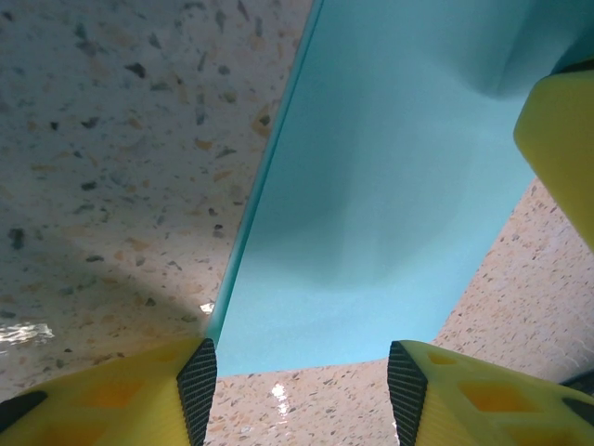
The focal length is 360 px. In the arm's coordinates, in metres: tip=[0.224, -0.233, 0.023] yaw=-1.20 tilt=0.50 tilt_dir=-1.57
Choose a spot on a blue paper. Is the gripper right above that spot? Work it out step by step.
Blue paper: pixel (396, 178)
Spot straight below the gripper: (279, 315)
Gap right in the picture ≈ 0.033 m
Gap up in the picture ≈ 0.036 m
Picture right, in the arm's axes = (cos(yaw), sin(yaw)) = (cos(-1.20), sin(-1.20)) = (0.362, -0.932)
Picture up, in the arm's axes = (-sin(yaw), cos(yaw)) = (0.932, 0.362)
Move = gap right × picture right + gap up × picture up = 0.033 × (0.362, -0.932) + 0.036 × (0.932, 0.362) = (0.045, -0.018) m
Target = tip + move = (0.224, -0.233) + (0.045, -0.018) = (0.269, -0.251) m
Distance to move = √(0.045² + (-0.018)²) = 0.048 m
Lined up (within 0.02 m)? 0.048 ≥ 0.02, so no
